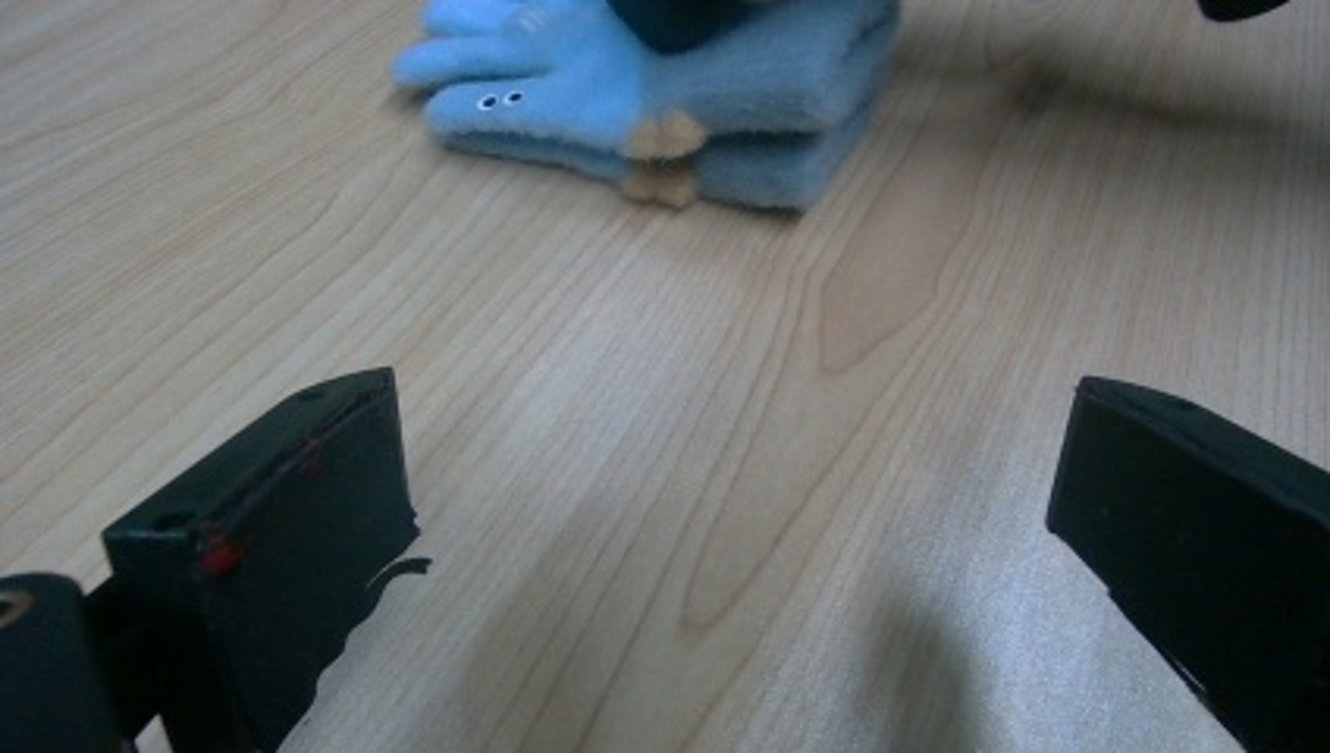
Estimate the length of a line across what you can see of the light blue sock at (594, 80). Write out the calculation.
True size: about 12.7 cm
Opposite edges: (396, 80), (870, 80)
Apparent size = 870 - 396 = 474 px
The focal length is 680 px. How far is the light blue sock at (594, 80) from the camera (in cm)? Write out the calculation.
Distance = focal length * true size / apparent size = 680 * 12.7 / 474 = 18.2 cm
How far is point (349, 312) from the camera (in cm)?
15.0
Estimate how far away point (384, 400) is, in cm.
8.0
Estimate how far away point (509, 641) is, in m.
0.11
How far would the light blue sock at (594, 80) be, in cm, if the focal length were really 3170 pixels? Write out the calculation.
Distance = focal length * true size / apparent size = 3170 * 12.7 / 474 = 84.9 cm
